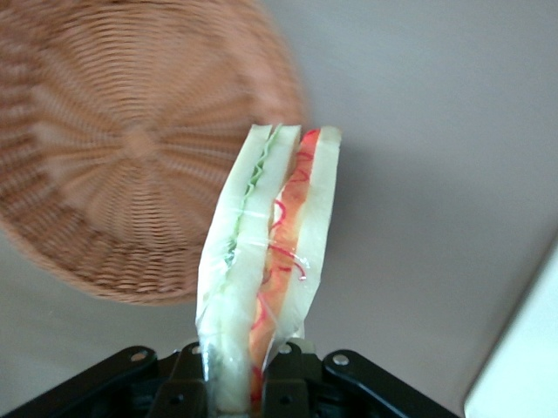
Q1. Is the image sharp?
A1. No, somewhat blurry.

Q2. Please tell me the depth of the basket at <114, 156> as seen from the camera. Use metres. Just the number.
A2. 0.318

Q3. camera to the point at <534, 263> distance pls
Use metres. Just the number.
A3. 0.309

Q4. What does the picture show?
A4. A black gripper is at a clear-wrapped sandwich, with a round woven basket beside it on a grey surface.

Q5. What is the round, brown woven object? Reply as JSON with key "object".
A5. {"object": "basket"}

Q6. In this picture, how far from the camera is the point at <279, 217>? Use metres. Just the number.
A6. 0.132

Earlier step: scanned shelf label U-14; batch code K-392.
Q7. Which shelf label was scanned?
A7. The scanned shelf label was U-14.

